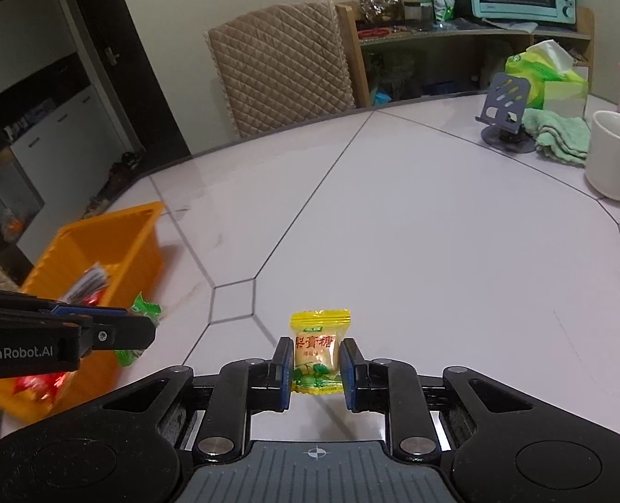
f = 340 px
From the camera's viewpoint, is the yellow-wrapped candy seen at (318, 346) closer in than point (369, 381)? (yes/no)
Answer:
No.
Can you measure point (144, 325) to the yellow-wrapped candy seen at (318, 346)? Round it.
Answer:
Roughly 10 cm.
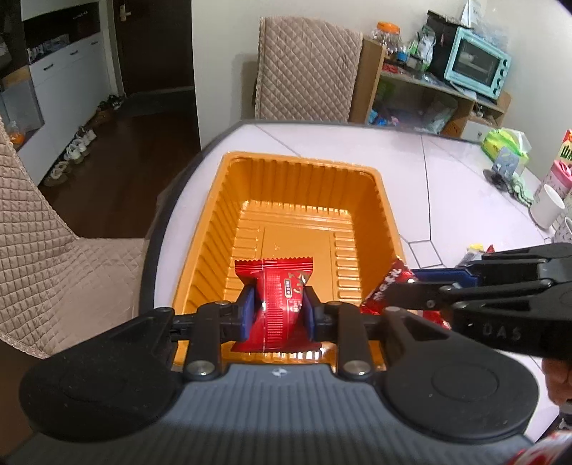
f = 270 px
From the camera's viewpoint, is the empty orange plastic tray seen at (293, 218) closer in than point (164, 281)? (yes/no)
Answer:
No.
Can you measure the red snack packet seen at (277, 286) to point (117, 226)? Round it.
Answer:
Roughly 141 cm.
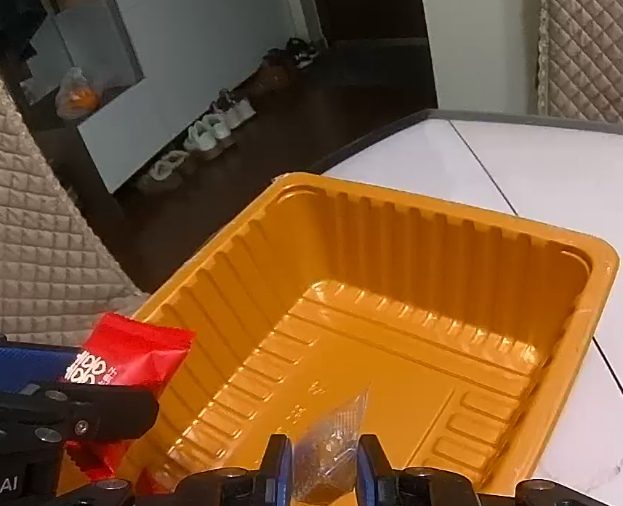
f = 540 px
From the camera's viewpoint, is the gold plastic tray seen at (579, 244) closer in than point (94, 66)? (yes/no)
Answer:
Yes.
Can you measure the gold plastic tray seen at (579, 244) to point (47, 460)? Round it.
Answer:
Roughly 24 cm.
